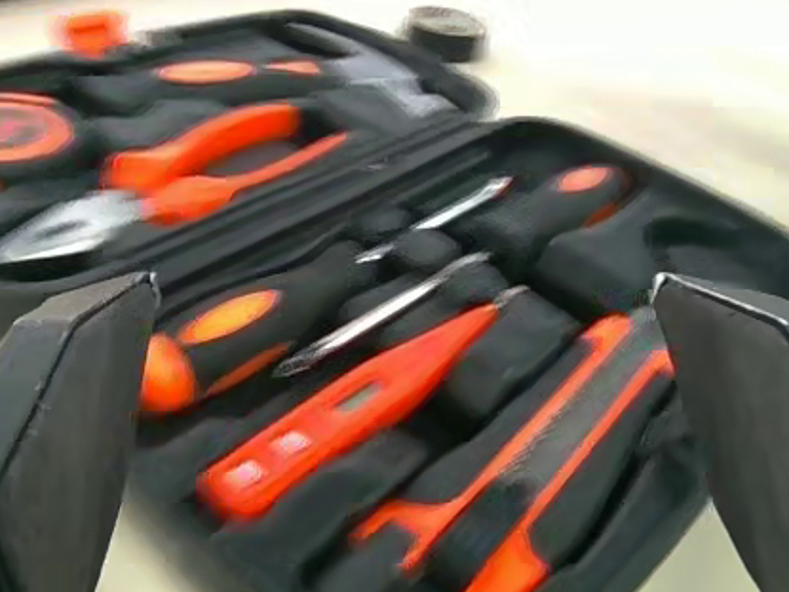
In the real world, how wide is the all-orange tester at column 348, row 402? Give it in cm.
1.7 cm

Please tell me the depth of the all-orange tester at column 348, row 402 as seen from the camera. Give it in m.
0.195 m

